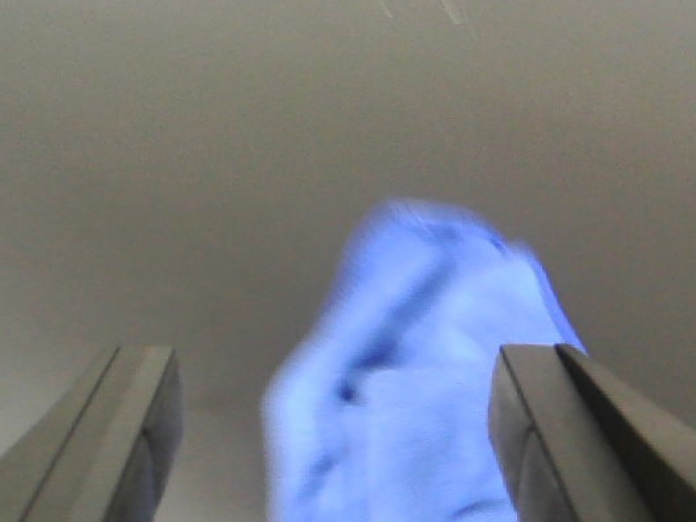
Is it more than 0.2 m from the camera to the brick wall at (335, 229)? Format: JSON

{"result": null}

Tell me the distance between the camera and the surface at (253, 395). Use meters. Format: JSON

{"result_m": 0.307}

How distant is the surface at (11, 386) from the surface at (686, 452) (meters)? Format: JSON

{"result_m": 0.305}

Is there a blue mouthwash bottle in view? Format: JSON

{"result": false}

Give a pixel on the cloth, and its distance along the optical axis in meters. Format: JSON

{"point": [431, 384], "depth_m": 0.275}

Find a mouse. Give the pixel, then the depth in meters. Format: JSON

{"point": null, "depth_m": null}

